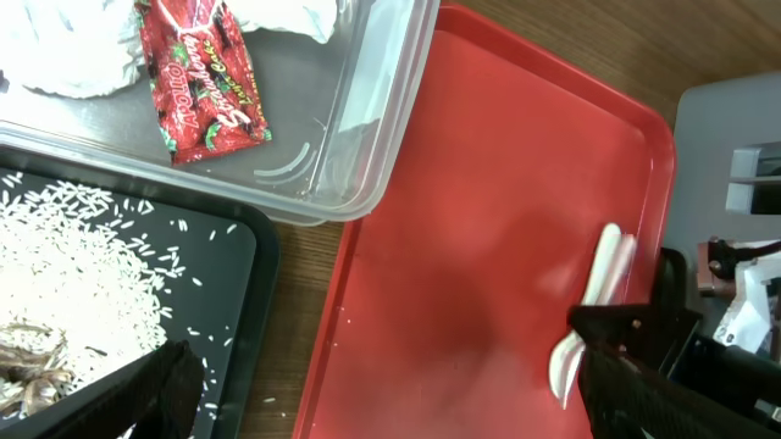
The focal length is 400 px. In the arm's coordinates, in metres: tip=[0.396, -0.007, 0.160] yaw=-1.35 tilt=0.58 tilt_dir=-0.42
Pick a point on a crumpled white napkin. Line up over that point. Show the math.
Crumpled white napkin: pixel (73, 55)
Spot straight below the gripper: (292, 271)
Gap right in the image ≈ -0.108 m
Gap up in the image ≈ 0.112 m
Image right, in the arm's axes = (cos(yaw), sin(yaw)) = (cos(-1.35), sin(-1.35)) = (0.219, -0.976)
Image up, in the arm's axes = (-sin(yaw), cos(yaw)) = (0.976, 0.219)
Move = gap right · image right + gap up · image up = -0.108 · (0.219, -0.976) + 0.112 · (0.976, 0.219) = (0.086, 0.130) m
Target = tip + move = (0.396, -0.007) + (0.086, 0.130) = (0.482, 0.123) m
Distance to move = √(0.086² + 0.130²) = 0.156 m
Already lined up (within 0.02 m)? 0.156 ≥ 0.02, so no
